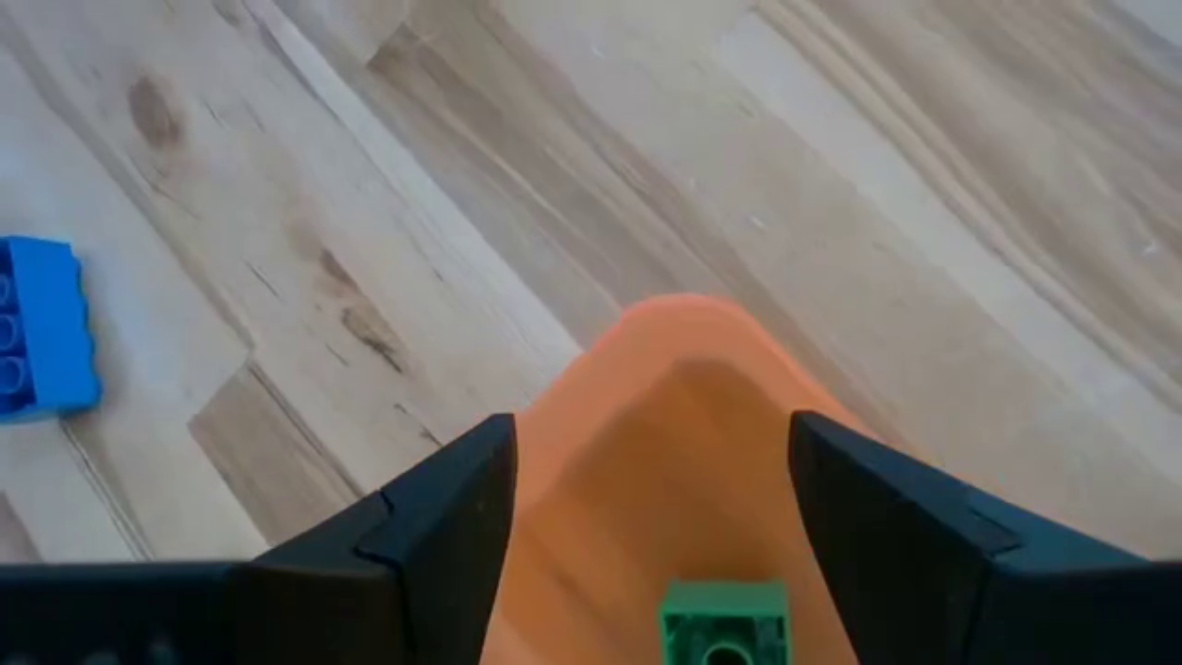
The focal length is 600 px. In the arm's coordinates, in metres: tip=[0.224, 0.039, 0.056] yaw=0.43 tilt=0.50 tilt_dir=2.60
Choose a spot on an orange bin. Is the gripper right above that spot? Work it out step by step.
Orange bin: pixel (654, 483)
Spot straight below the gripper: (708, 408)
Gap right in the image: about -0.016 m
Gap up in the image: about -0.022 m
Image right, in the arm's axes = (cos(yaw), sin(yaw)) = (cos(0.43), sin(0.43)) = (0.909, 0.417)
Image up, in the arm's axes = (-sin(yaw), cos(yaw)) = (-0.417, 0.909)
Move = gap right * image right + gap up * image up = -0.016 * (0.909, 0.417) + (-0.022) * (-0.417, 0.909) = (-0.005, -0.027) m
Goal = tip + move = (0.224, 0.039) + (-0.005, -0.027) = (0.219, 0.012) m
Distance to move = sqrt((-0.005)^2 + (-0.027)^2) = 0.027 m
Lined up (within 0.02 m)? 0.027 >= 0.02, so no
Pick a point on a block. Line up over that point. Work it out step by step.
Block: pixel (50, 386)
Spot straight below the gripper: (708, 408)
Gap right in the image: about -0.229 m
Gap up in the image: about 0.005 m
Image right, in the arm's axes = (cos(yaw), sin(yaw)) = (cos(0.43), sin(0.43)) = (0.909, 0.417)
Image up, in the arm's axes = (-sin(yaw), cos(yaw)) = (-0.417, 0.909)
Move = gap right * image right + gap up * image up = -0.229 * (0.909, 0.417) + 0.005 * (-0.417, 0.909) = (-0.210, -0.091) m
Goal = tip + move = (0.224, 0.039) + (-0.210, -0.091) = (0.014, -0.052) m
Distance to move = sqrt((-0.210)^2 + (-0.091)^2) = 0.229 m
Lined up already (within 0.02 m)? 0.229 >= 0.02, so no
